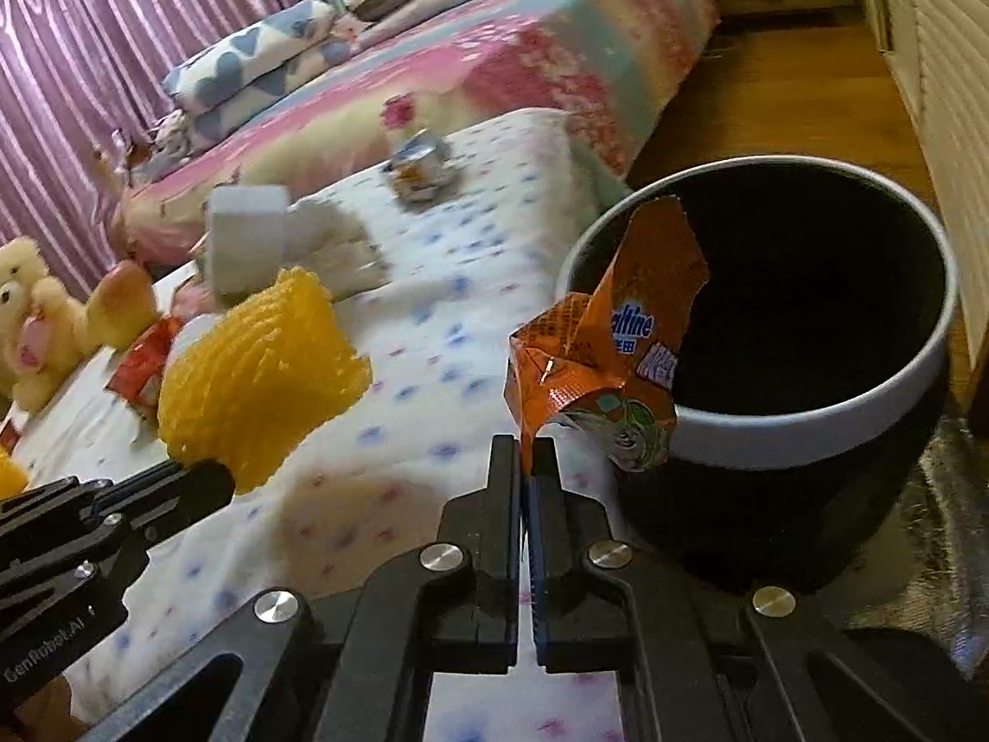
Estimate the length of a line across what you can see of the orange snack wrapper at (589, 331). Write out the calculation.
Actual size ≈ 3.4 cm
Opposite edges: (535, 319), (677, 351)
Apparent size = √((677 − 535)² + (351 − 319)²) = 146 px
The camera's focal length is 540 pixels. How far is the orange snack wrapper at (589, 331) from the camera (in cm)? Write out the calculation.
Depth = focal length × actual size / apparent size = 540 × 3.4 / 146 = 12.6 cm
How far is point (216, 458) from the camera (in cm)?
15.0
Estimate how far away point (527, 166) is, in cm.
37.0
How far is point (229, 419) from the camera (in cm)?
15.0
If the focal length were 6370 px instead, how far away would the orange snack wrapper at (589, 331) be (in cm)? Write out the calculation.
Depth = focal length × actual size / apparent size = 6370 × 3.4 / 146 = 148.3 cm
